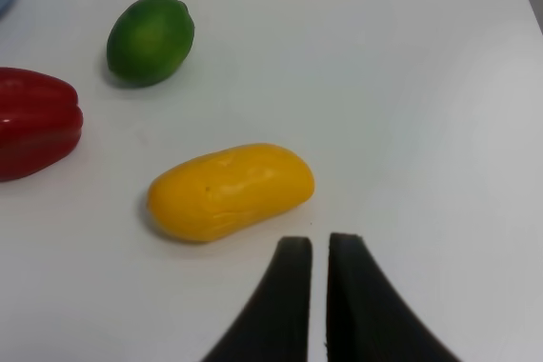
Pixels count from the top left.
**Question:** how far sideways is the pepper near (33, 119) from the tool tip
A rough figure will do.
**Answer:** 18 centimeters left

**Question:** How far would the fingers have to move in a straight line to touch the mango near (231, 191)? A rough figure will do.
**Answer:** 26 centimeters

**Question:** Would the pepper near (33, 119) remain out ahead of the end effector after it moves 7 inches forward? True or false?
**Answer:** True

